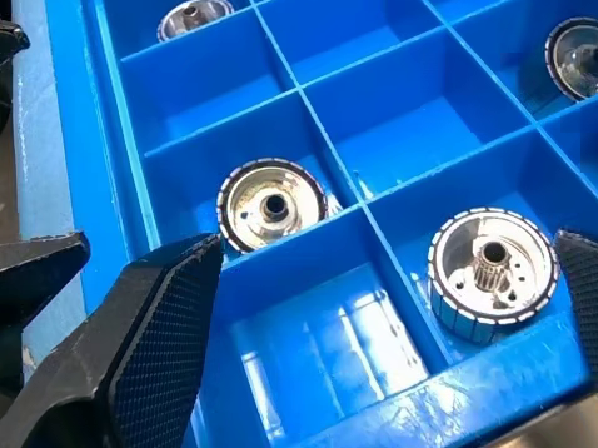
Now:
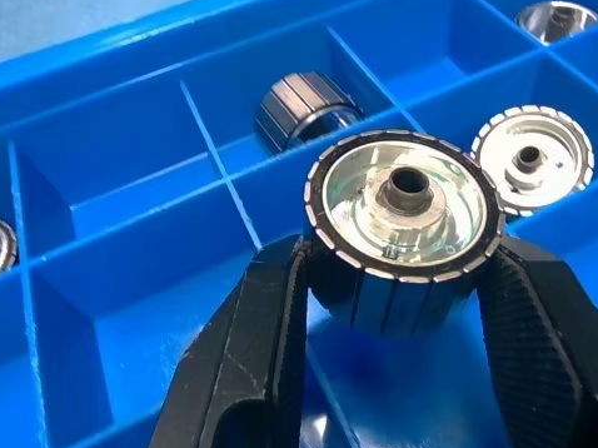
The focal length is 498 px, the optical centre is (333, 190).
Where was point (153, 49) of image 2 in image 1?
out of view
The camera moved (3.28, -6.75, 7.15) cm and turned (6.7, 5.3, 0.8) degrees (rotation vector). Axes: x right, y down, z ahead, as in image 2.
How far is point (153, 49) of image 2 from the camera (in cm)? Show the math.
Match in image 1: out of view, so can't triangulate
Depth by eye ~ 14.4 cm
